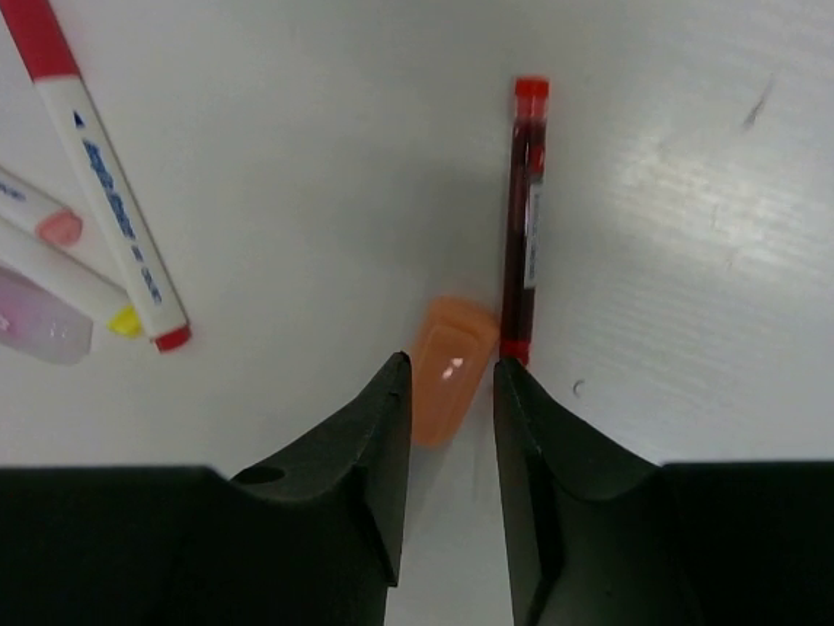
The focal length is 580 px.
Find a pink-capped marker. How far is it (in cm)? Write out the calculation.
Location: (24, 3)
Edge pixels: (75, 168), (113, 151)
Apparent size = sqrt((113 - 75)^2 + (168 - 151)^2) = 42 px
True size: about 1.3 cm
Depth = focal length * true size / apparent size = 580 * 1.3 / 42 = 18.0 cm
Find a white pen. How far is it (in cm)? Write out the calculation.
Location: (18, 203)
Edge pixels: (16, 226), (37, 191)
Apparent size = sqrt((37 - 16)^2 + (226 - 191)^2) = 41 px
True size: about 1.3 cm
Depth = focal length * true size / apparent size = 580 * 1.3 / 41 = 18.4 cm
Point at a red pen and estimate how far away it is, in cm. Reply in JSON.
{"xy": [531, 90], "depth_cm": 15.5}
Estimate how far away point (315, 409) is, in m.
0.198
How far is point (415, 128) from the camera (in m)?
0.167
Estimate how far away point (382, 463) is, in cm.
8.7
